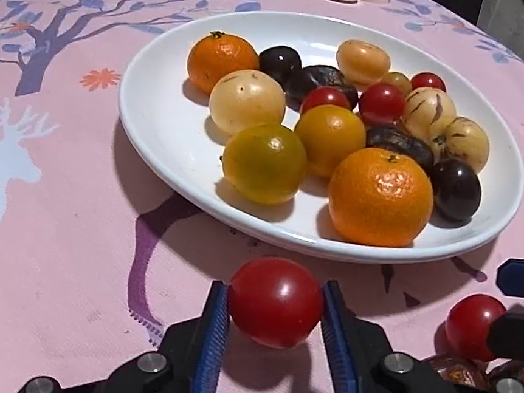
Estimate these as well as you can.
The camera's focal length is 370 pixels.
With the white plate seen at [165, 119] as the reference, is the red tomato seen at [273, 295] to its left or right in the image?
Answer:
right
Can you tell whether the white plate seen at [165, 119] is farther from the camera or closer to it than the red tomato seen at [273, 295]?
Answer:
farther
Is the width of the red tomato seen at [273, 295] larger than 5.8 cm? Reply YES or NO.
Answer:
NO
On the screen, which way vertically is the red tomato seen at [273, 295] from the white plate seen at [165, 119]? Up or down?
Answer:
down
